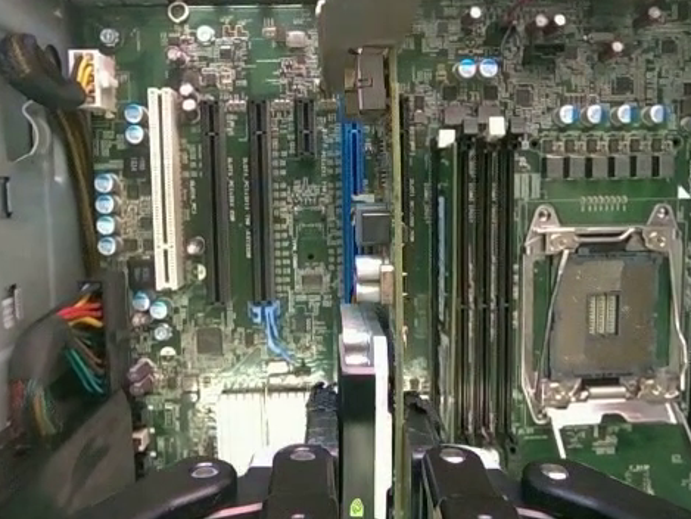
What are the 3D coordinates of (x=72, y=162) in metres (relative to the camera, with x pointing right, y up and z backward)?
(-0.118, 0.042, -0.247)

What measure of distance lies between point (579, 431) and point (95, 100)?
10.32 inches

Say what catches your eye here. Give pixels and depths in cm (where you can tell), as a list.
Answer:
- green motherboard (603, 34): 25.5 cm
- gpu (364, 370)
- empty silver processor socket (603, 313): 27.2 cm

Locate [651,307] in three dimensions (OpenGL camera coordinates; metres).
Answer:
(0.143, -0.022, -0.272)

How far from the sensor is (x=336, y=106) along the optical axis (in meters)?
0.255

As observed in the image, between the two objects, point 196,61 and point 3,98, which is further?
point 196,61

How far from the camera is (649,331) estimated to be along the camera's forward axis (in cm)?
27.3

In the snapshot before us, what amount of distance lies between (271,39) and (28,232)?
0.127 meters

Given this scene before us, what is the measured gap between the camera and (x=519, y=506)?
0.323ft

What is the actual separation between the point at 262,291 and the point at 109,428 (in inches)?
3.24

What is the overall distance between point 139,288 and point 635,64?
24.5 centimetres

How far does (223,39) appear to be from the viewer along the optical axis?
249 millimetres

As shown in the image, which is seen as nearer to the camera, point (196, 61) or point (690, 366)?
point (196, 61)

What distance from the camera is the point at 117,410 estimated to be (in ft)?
0.765

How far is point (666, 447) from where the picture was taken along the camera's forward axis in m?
0.284

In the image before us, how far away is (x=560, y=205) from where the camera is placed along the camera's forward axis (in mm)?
265

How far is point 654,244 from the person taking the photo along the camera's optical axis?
266 mm

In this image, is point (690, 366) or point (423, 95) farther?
point (690, 366)
